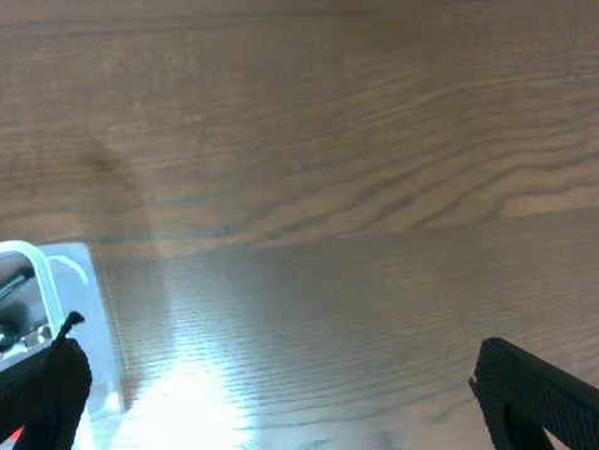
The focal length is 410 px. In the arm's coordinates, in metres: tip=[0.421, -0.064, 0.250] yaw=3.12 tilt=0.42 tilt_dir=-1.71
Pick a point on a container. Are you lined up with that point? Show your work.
Container: pixel (64, 293)
Where the gripper would land: (264, 259)
Offset right in the picture ~ -0.174 m
Offset up in the picture ~ -0.029 m
Picture right, in the arm's axes = (cos(yaw), sin(yaw)) = (cos(3.12), sin(3.12)) = (-1.000, 0.022)
Picture up, in the arm's axes = (-sin(yaw), cos(yaw)) = (-0.022, -1.000)
Move = offset right * picture right + offset up * picture up = -0.174 * (-1.000, 0.022) + (-0.029) * (-0.022, -1.000) = (0.175, 0.025) m
Target = tip + move = (0.421, -0.064) + (0.175, 0.025) = (0.596, -0.039) m
Distance to move = sqrt(0.175**2 + 0.025**2) = 0.177 m
Lined up (within 0.02 m)? 0.177 >= 0.02, so no
